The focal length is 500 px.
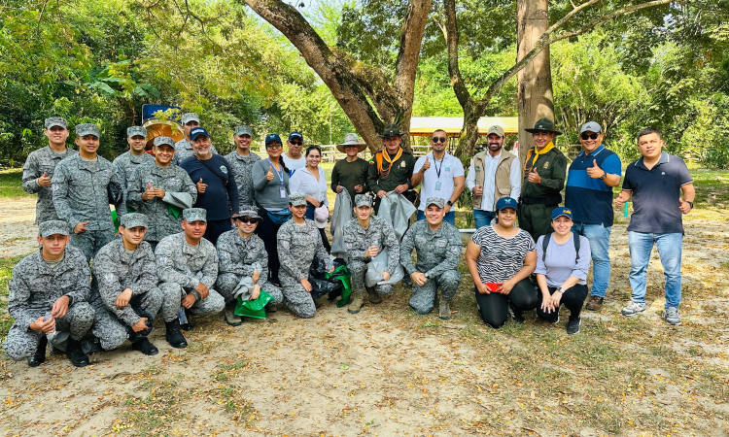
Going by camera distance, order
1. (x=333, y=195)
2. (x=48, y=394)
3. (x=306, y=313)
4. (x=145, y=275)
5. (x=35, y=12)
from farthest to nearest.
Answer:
(x=333, y=195) → (x=35, y=12) → (x=306, y=313) → (x=145, y=275) → (x=48, y=394)

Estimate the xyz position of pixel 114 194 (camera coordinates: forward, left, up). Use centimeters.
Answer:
(502, 250, 24)

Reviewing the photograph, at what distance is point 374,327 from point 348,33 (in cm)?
882

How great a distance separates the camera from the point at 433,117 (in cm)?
3312

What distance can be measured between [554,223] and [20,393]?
185 inches

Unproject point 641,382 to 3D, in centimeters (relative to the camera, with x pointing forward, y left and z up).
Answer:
(378, -208, -123)

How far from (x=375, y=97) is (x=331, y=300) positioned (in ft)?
9.83

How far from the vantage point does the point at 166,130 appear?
1161cm

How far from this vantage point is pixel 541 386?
3.73 m

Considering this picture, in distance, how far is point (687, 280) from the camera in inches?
253

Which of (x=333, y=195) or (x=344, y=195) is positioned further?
(x=333, y=195)

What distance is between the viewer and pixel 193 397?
11.8 feet

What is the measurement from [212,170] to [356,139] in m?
1.80

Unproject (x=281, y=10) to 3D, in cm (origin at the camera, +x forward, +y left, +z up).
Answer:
(671, 111, 278)

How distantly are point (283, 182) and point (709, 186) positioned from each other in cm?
1553

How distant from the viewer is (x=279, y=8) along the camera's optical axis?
6.70 meters

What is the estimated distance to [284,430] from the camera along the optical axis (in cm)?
318

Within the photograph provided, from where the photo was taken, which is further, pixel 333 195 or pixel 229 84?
pixel 333 195

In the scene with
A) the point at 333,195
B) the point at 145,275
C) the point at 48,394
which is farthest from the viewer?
the point at 333,195

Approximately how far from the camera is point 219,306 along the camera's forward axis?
4.91 meters

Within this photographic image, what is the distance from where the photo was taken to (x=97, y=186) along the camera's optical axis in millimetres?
4887

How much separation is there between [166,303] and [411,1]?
5315 mm

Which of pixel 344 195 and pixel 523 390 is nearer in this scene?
pixel 523 390
